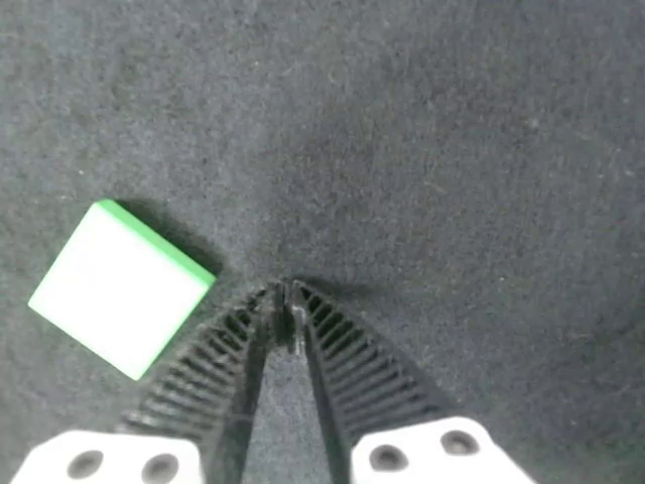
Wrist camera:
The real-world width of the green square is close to four centimetres.
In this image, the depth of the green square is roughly twelve centimetres.
